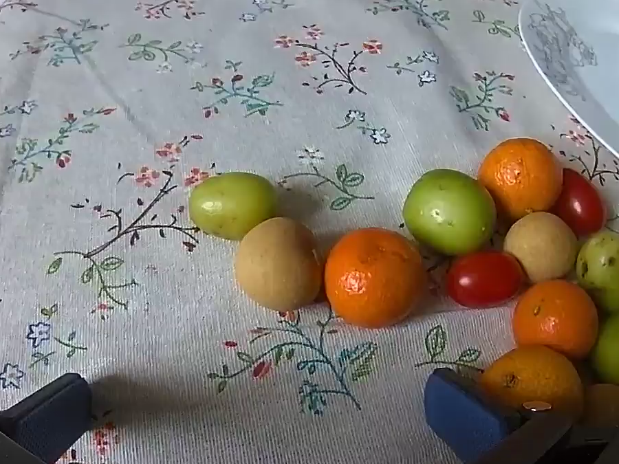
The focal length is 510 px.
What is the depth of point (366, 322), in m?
0.153
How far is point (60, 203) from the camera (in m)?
0.195
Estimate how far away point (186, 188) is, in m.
0.198
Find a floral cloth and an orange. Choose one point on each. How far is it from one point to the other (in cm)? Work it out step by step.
Floral cloth: pixel (335, 59), depth ≈ 24.1 cm
Orange: pixel (374, 276), depth ≈ 14.7 cm
Offset across the image ≈ 10.3 cm
Depth offset = 24.1 - 14.7 = 9.4 cm
Distance = √(offset across the image² + depth offset²) = √(10.3² + 9.4²) = 13.9 cm
